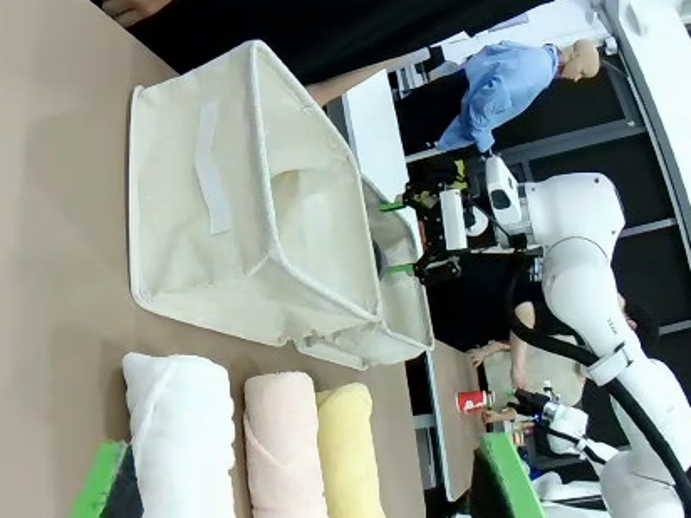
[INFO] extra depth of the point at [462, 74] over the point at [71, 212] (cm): 213
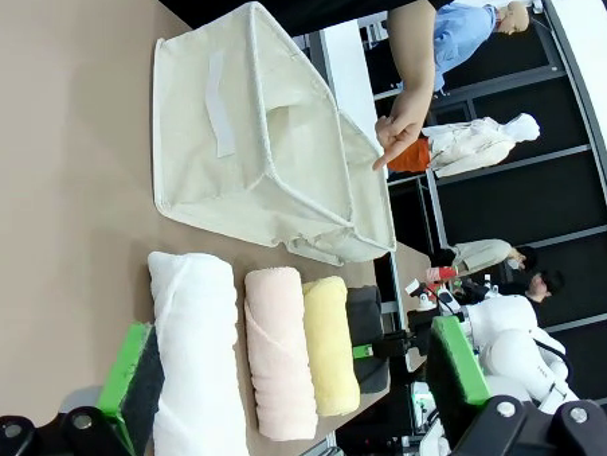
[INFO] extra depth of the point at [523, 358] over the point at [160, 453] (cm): 38
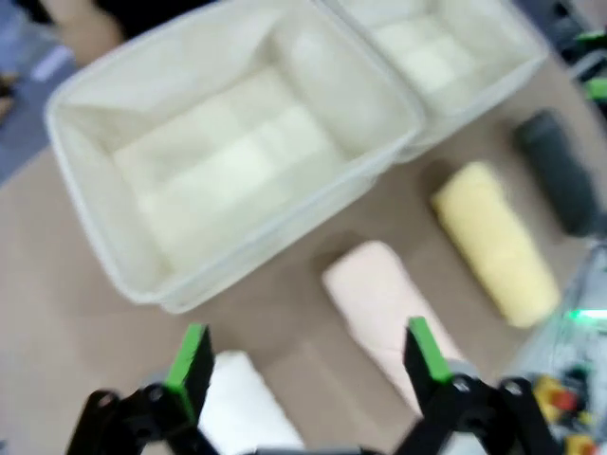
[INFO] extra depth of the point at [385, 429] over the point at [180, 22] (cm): 8
